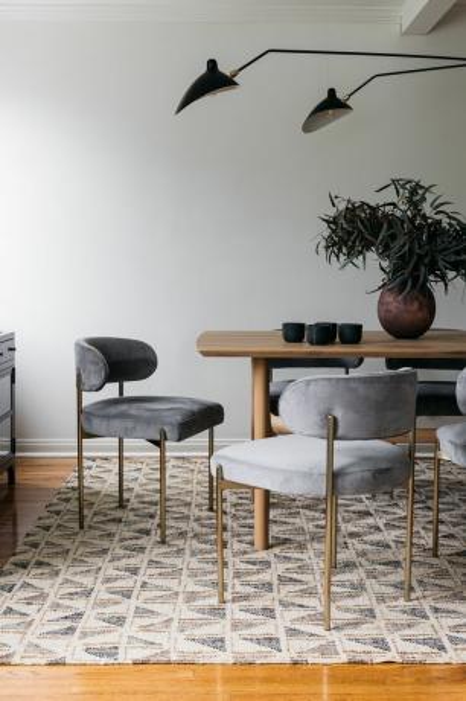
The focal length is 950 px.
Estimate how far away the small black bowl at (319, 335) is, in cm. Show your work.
Opposite edges: (306, 334), (336, 334)
True span ≈ 11.8 cm
Span in pixels = 336 - 306 = 30 px
Depth = focal length × true span / span in pixels = 950 × 11.8 / 30 = 373.7 cm
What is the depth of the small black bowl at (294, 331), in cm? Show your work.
Opposite edges: (281, 332), (305, 332)
True span ≈ 9.4 cm
Span in pixels = 305 - 281 = 24 px
Depth = focal length × true span / span in pixels = 950 × 9.4 / 24 = 372.1 cm
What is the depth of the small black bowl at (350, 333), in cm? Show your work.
Opposite edges: (337, 333), (362, 333)
True span ≈ 9.8 cm
Span in pixels = 362 - 337 = 25 px
Depth = focal length × true span / span in pixels = 950 × 9.8 / 25 = 372.4 cm
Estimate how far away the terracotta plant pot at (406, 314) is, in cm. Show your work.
Opposite edges: (377, 313), (435, 313)
True span ≈ 24.1 cm
Span in pixels = 435 - 377 = 58 px
Depth = focal length × true span / span in pixels = 950 × 24.1 / 58 = 394.7 cm
